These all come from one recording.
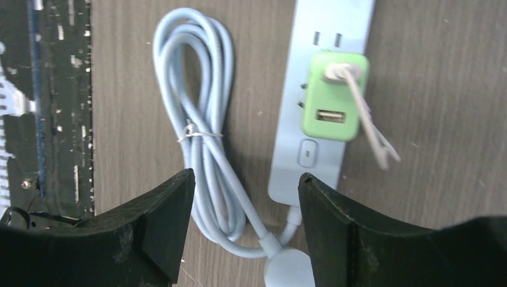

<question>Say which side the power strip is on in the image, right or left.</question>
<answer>right</answer>
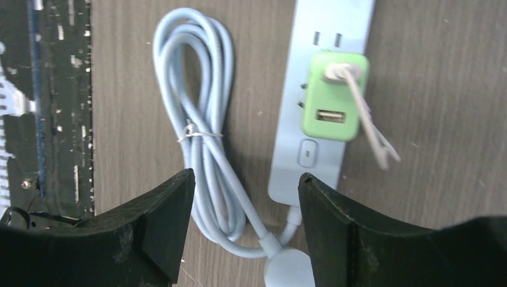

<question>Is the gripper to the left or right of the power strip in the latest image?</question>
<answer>left</answer>
